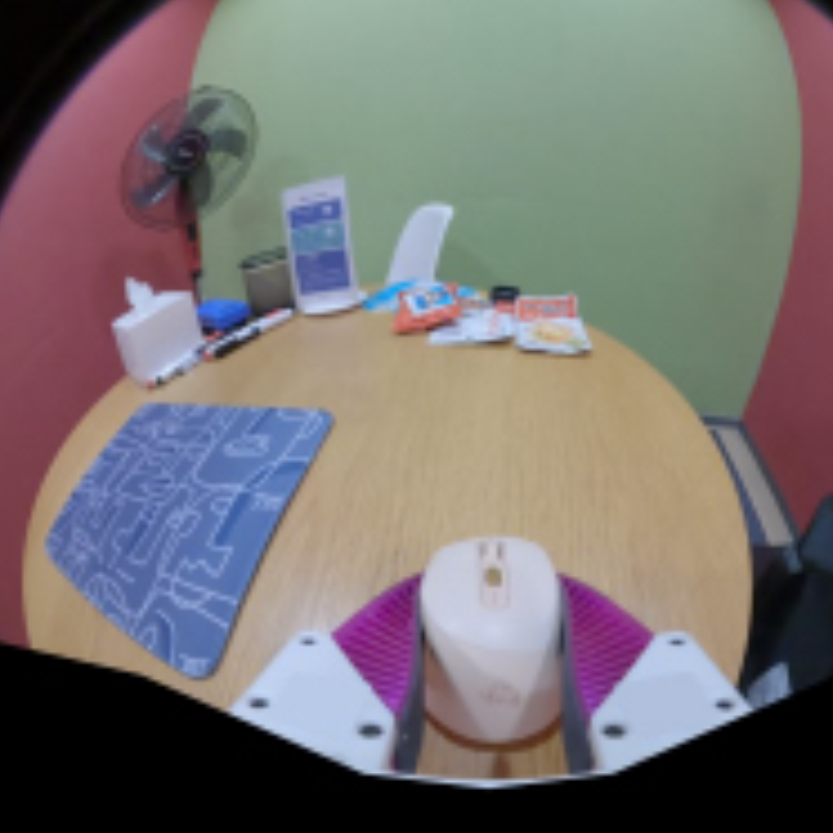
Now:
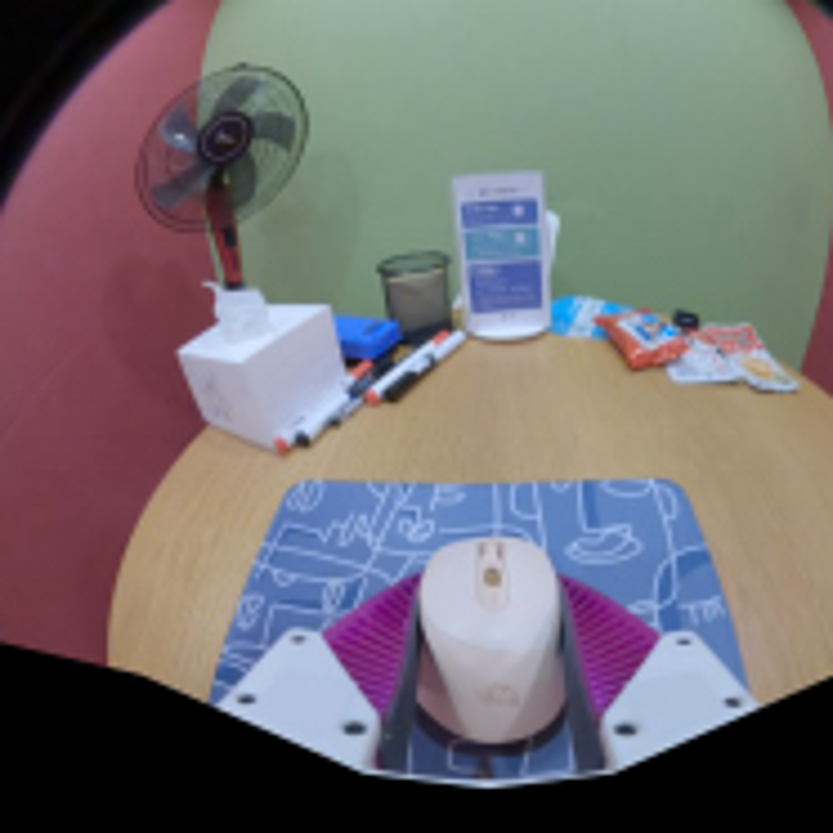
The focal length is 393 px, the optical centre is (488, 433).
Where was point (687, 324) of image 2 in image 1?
[503, 297]
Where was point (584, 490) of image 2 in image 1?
[266, 414]
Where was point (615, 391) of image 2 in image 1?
[364, 350]
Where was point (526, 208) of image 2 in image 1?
[333, 207]
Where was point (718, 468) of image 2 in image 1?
[393, 410]
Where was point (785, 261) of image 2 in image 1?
[737, 258]
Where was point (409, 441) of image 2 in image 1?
[208, 382]
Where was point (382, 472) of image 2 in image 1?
[183, 400]
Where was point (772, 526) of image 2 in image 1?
[402, 463]
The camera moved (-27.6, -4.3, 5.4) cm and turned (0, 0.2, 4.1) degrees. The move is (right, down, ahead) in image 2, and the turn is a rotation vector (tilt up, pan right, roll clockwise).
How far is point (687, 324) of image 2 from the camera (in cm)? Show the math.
In image 1: (503, 297)
Lens distortion: too large to triangulate
Depth: about 48.6 cm
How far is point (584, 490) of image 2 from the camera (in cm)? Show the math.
In image 1: (266, 414)
Lens distortion: too large to triangulate
Depth: about 27.0 cm
